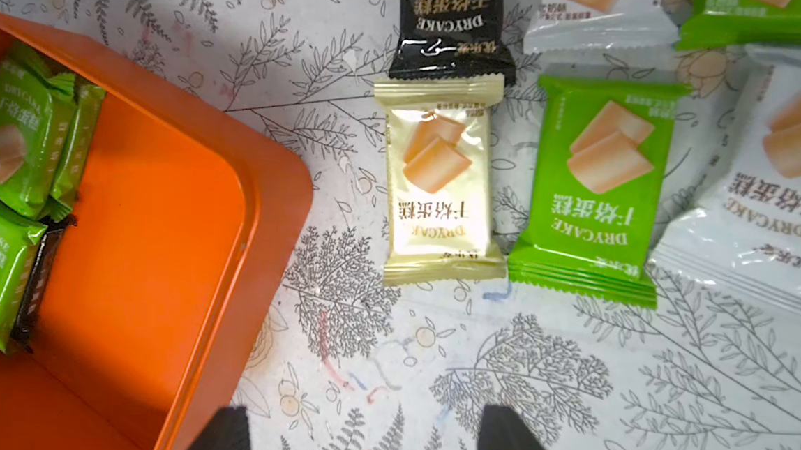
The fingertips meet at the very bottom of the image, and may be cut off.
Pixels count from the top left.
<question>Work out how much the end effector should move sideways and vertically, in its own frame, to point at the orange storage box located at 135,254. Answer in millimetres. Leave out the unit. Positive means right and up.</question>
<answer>(-131, -73)</answer>
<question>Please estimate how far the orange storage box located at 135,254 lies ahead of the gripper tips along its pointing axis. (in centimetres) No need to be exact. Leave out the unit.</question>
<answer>15</answer>
